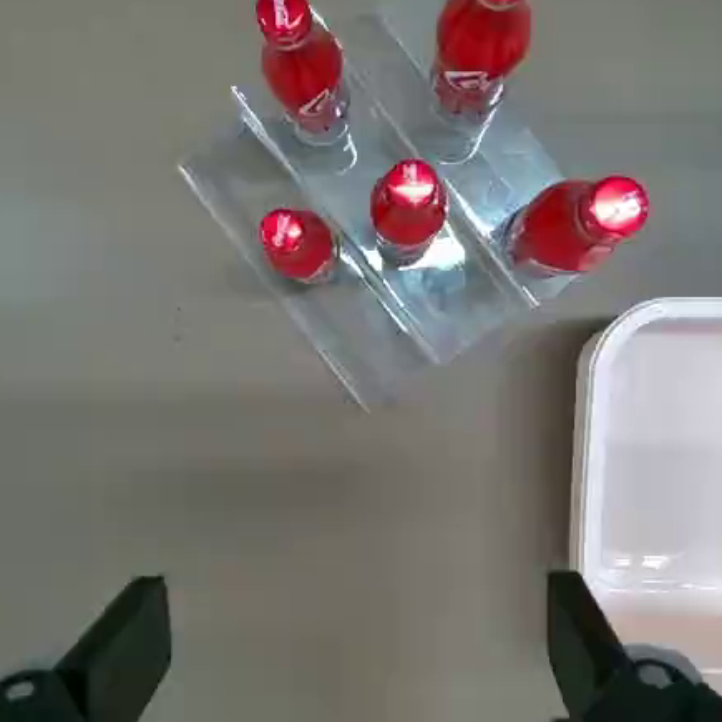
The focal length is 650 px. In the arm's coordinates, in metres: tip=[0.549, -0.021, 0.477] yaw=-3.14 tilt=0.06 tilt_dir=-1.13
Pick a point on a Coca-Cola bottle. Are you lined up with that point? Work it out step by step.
Coca-Cola bottle: pixel (487, 22)
Going straight down, the gripper lands at: (403, 377)
Gap right in the image ~ 0.049 m
Gap up in the image ~ 0.210 m
Image right, in the arm's axes = (cos(yaw), sin(yaw)) = (cos(-3.14), sin(-3.14)) = (-1.000, -0.002)
Image up, in the arm's axes = (-sin(yaw), cos(yaw)) = (0.002, -1.000)
Move = gap right * image right + gap up * image up = 0.049 * (-1.000, -0.002) + 0.210 * (0.002, -1.000) = (-0.049, -0.210) m
Target = tip + move = (0.549, -0.021) + (-0.049, -0.210) = (0.500, -0.231) m
Distance to move = sqrt((-0.049)**2 + (-0.210)**2) = 0.216 m
Lined up (within 0.02 m)? 0.216 >= 0.02, so no
